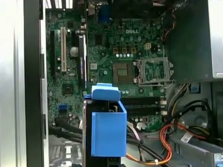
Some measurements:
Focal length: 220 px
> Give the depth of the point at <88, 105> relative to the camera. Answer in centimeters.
It's 13.4 centimeters away.
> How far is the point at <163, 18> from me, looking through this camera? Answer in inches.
Looks like 18.6 inches.
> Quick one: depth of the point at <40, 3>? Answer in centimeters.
27.7 centimeters or so.
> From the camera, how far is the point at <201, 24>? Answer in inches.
The point at <201, 24> sits about 13.8 inches away.
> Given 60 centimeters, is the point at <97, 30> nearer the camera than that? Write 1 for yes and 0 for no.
1
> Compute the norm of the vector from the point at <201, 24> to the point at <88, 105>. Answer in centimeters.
Straight line: 28.3 centimeters.
